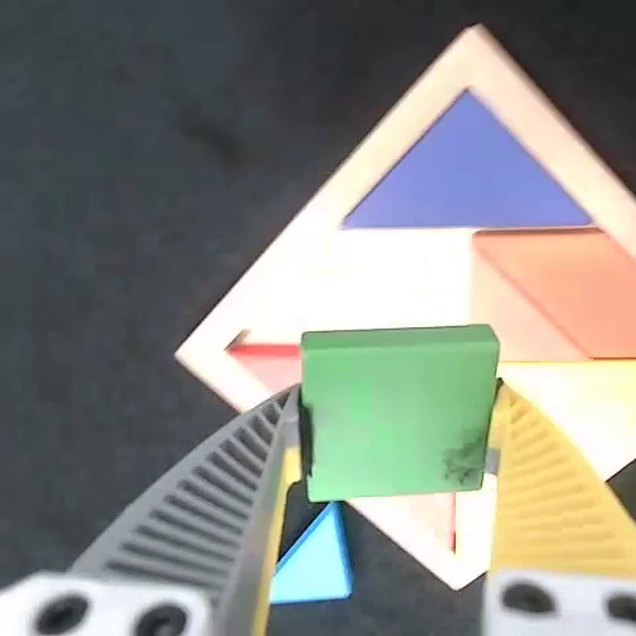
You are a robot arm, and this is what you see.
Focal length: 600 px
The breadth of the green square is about 4 centimetres.
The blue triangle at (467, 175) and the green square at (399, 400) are 7 centimetres apart.
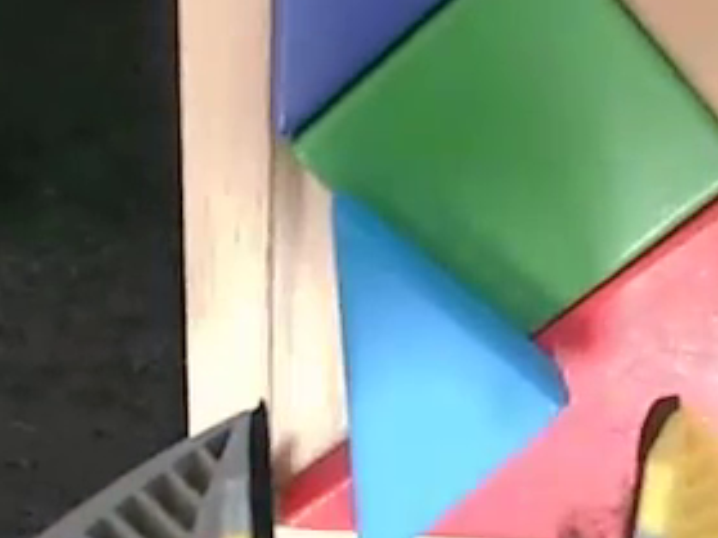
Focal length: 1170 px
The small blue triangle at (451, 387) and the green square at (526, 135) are 3 centimetres apart.
